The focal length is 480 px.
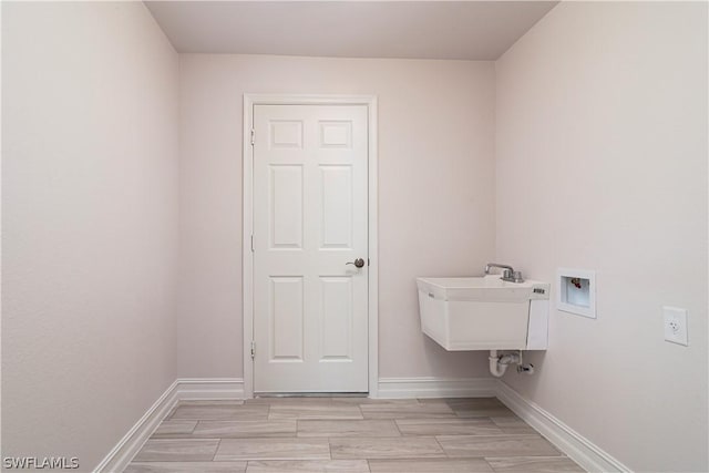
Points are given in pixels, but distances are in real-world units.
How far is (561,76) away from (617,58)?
0.47 metres

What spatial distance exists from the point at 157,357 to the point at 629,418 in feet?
8.12

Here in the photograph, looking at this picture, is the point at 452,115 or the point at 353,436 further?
the point at 452,115

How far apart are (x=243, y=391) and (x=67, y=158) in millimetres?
2063

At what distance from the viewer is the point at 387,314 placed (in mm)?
3373

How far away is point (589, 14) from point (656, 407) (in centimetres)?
181

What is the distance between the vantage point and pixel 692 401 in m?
1.72

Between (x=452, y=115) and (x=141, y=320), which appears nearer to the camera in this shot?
(x=141, y=320)

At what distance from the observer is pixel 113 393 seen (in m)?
2.17

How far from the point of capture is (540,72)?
282 centimetres

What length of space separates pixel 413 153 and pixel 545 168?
3.19 ft

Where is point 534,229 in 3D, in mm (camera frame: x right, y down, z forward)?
(1081, -40, 2859)

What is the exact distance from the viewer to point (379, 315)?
337 centimetres

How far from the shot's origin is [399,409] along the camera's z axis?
3113 millimetres

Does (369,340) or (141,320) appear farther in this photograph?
(369,340)

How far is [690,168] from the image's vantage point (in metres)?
1.73

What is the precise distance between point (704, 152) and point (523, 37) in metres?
1.68

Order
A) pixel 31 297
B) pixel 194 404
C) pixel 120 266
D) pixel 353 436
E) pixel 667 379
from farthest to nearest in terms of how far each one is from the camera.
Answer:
1. pixel 194 404
2. pixel 353 436
3. pixel 120 266
4. pixel 667 379
5. pixel 31 297

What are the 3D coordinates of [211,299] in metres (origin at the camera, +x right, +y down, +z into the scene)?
(-0.99, 0.44, 3.29)

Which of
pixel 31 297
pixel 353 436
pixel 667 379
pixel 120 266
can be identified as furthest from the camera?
pixel 353 436

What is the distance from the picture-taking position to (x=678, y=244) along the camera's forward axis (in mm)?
1774

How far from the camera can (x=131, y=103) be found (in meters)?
2.41

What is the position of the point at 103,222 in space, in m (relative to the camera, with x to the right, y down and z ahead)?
(-1.08, -0.06, 2.05)
